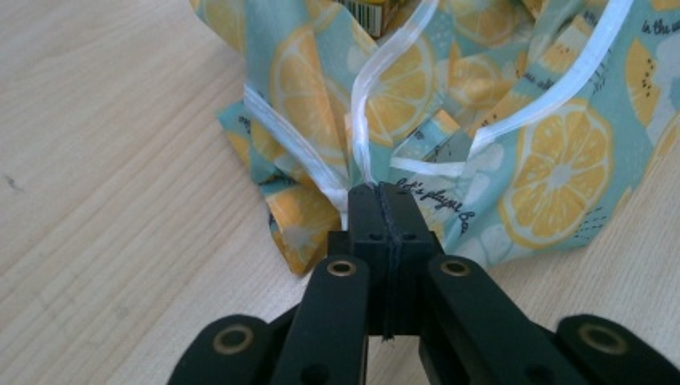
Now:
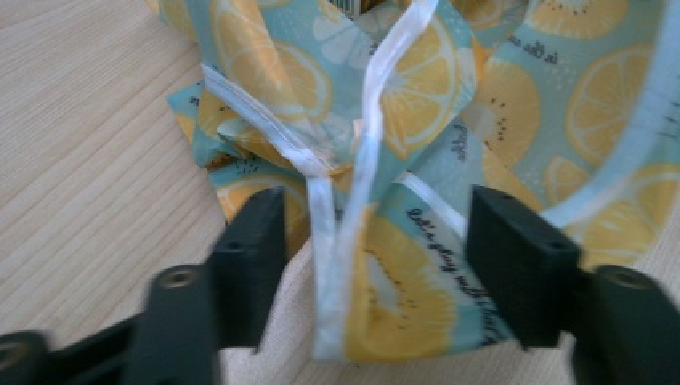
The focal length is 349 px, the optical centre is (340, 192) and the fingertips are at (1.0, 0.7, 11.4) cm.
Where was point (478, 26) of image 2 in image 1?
[492, 43]
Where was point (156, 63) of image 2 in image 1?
[197, 81]
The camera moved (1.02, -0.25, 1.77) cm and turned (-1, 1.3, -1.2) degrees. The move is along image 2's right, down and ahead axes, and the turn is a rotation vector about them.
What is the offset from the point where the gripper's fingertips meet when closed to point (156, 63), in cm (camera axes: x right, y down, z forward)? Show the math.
Same point in image 1: (197, 81)
Lens distortion: small
Without the rotation = (197, 81) rotated by (1, -1.3, 1.2) degrees = (189, 70)
Disparity in x = 189 − 156 = 33 px
Pixels from centre = 189 − 340 = -151 px
Depth = (focal length × move right − pixels from centre × move ahead) ÷ disparity = (349 × 1.02 − (-151) × 1.77) ÷ 33 = (355.98 − (-267.27)) ÷ 33 = 623.25 ÷ 33 = 18.9 cm
Right of the camera ≈ -10.1 cm
Down from the camera ≈ -7.1 cm
Offset = (right, down, depth) − fingertips = (-10.1, -7.1, 18.9) − (1.0, 0.7, 11.4) = (-11.1, -7.8, 7.5) cm
Between the fingers? no
